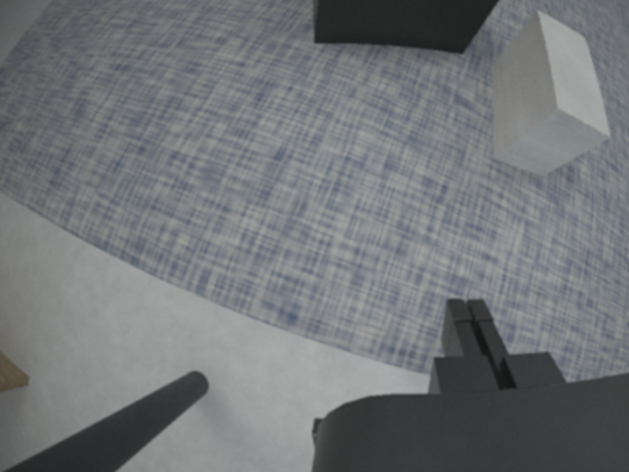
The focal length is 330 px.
[request] camera to the point at (218,156) longer than camera to the block at (546,97)? Answer yes or no.
[reply] Yes.
[request] Is it more than 4 inches from the camera to the point at (75,222)? Answer yes or no.
[reply] Yes.
[request] i need the depth for the point at (483,17)
[reply] Approximately 8.1 inches.
